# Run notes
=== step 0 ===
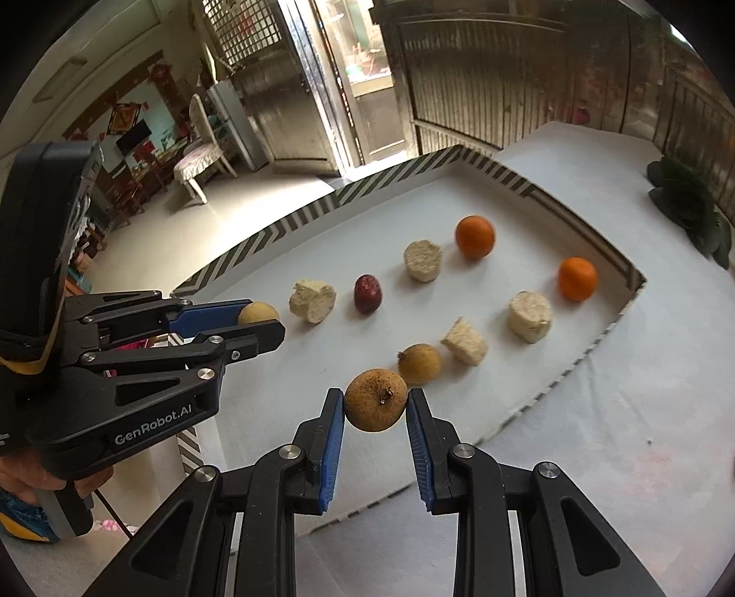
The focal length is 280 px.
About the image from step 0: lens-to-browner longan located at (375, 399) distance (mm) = 110
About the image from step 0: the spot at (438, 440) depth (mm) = 83
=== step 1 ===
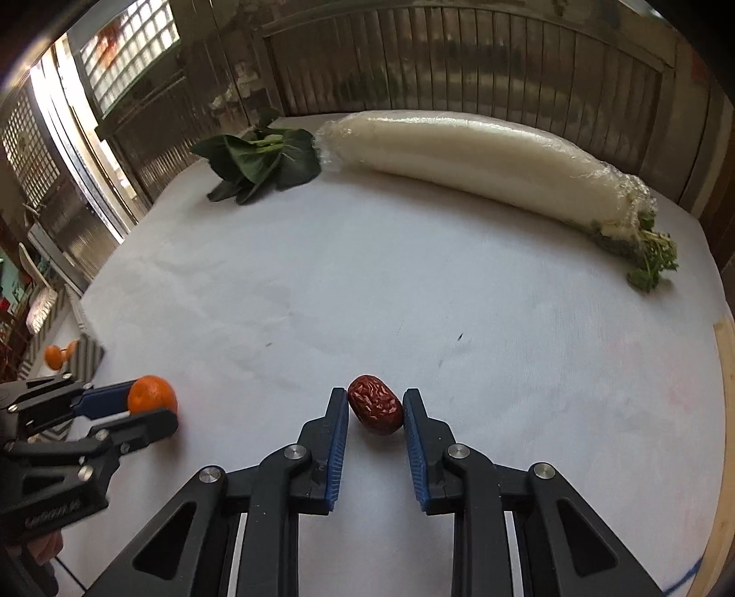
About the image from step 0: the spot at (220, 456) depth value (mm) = 166
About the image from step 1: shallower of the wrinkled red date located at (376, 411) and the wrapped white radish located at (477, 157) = wrinkled red date
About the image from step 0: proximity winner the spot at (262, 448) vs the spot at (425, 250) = spot at (262, 448)
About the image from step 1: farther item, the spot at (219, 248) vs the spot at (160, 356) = spot at (219, 248)
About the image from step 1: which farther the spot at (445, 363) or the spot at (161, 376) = spot at (161, 376)
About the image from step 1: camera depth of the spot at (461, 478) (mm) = 70
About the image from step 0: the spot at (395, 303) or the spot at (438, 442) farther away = spot at (395, 303)
